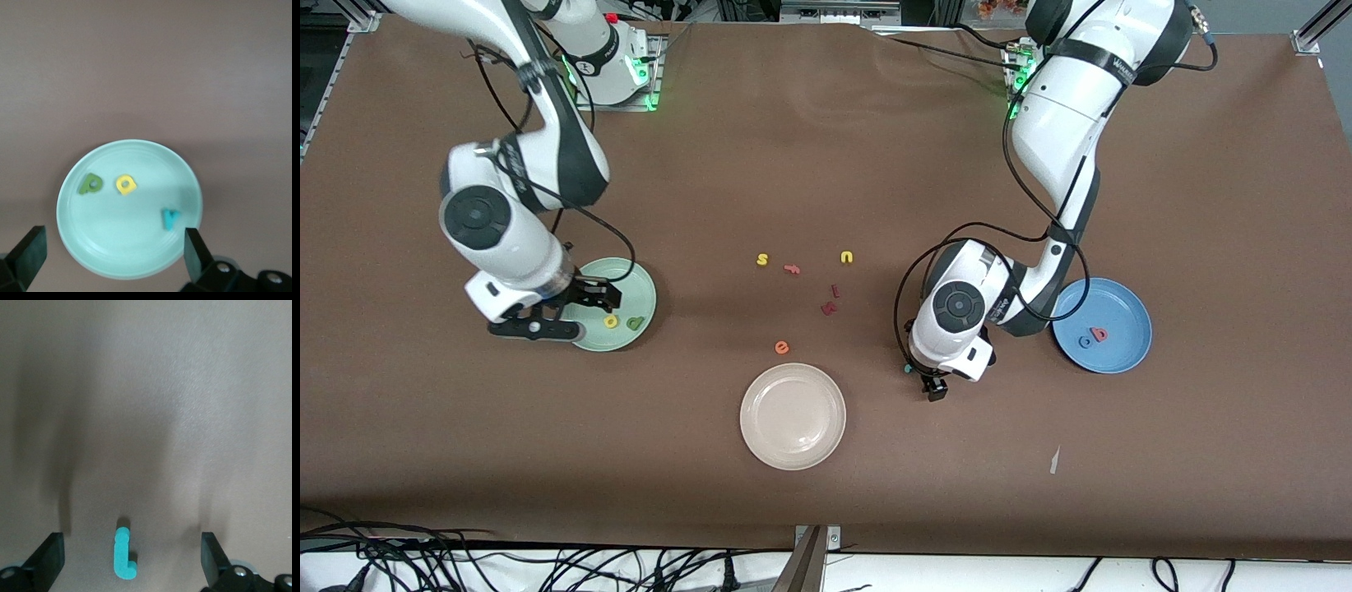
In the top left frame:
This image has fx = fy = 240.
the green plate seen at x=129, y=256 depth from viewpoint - 13.8 inches
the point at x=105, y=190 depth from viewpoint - 13.1 inches
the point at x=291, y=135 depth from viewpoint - 14.8 inches
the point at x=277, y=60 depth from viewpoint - 14.0 inches
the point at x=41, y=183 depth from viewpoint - 12.6 inches
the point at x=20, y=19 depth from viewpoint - 11.4 inches
